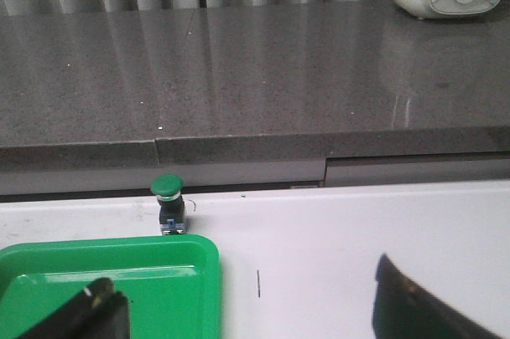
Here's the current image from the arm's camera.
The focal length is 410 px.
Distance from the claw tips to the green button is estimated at 38.3 cm.
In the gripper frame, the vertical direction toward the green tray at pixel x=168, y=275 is down.
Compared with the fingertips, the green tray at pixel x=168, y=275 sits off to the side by 8.6 cm left.
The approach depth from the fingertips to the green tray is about 31.0 cm.
